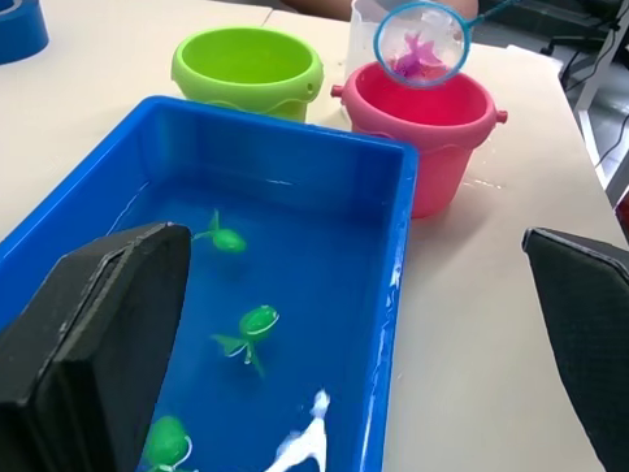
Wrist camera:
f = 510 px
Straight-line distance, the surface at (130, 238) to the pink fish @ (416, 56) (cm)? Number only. 36.5
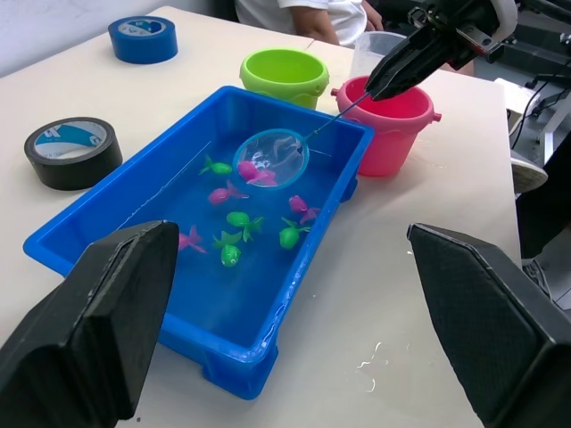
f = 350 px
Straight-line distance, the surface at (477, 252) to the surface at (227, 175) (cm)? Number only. 34.8
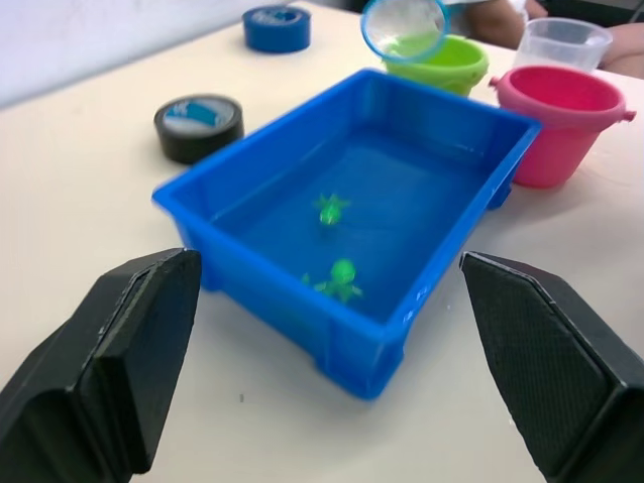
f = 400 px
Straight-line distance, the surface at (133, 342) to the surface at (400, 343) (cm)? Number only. 16.9
